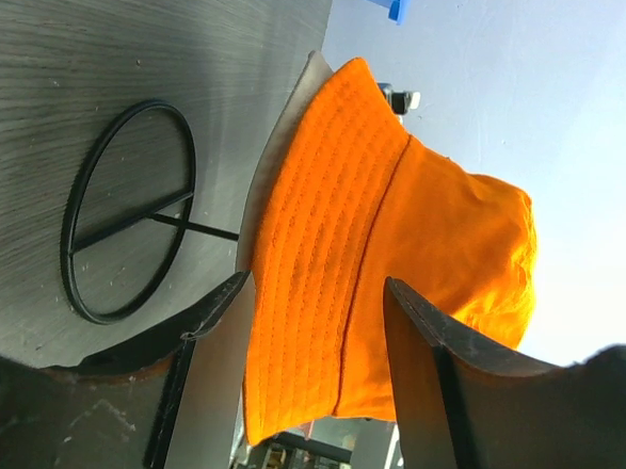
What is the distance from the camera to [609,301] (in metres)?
0.866

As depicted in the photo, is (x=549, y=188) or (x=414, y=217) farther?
(x=549, y=188)

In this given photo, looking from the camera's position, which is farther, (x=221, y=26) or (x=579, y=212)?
(x=579, y=212)

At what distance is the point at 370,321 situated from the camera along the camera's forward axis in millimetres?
193

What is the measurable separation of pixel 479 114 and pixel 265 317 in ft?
2.449

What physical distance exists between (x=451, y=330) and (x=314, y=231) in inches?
3.94

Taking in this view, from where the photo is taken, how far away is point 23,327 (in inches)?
7.59

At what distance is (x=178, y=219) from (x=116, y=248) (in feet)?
0.248

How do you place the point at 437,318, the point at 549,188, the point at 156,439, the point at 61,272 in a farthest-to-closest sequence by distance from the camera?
1. the point at 549,188
2. the point at 61,272
3. the point at 437,318
4. the point at 156,439

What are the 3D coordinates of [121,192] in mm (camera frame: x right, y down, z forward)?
(-110, -24, 241)

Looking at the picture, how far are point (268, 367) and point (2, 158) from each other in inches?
5.23

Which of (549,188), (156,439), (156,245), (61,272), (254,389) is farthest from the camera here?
(549,188)

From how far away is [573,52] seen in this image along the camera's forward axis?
0.727m

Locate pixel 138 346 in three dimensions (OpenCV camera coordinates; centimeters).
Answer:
(-3.4, 2.2, 8.2)

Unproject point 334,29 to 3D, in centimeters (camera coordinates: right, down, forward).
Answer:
(4.0, -37.9, 76.5)

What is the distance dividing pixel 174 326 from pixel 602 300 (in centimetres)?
101.6

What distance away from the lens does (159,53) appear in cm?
24.1

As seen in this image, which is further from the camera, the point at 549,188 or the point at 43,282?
the point at 549,188

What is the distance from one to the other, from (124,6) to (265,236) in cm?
13.4

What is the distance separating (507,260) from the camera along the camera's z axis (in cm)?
19.3

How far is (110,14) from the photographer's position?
19.3 cm

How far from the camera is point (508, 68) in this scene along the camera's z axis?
754 mm

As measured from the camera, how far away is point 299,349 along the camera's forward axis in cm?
18.9
